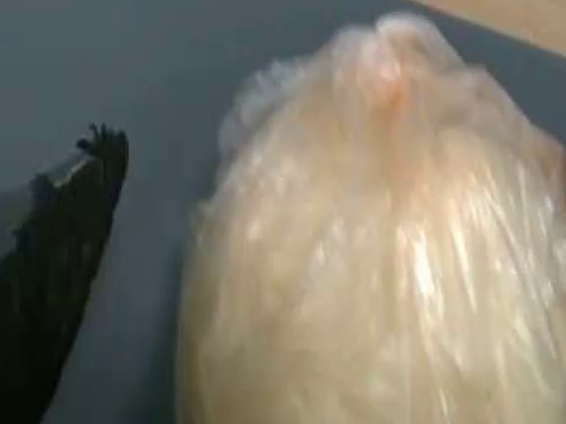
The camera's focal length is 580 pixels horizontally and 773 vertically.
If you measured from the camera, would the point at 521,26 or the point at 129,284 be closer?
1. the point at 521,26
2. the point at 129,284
2
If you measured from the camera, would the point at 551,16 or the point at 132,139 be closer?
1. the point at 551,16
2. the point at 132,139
2
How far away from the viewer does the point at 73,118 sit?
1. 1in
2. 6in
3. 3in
2
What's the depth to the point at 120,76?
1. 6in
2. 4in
1
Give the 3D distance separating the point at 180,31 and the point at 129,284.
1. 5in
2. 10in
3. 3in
3
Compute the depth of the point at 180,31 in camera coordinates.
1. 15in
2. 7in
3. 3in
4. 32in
2
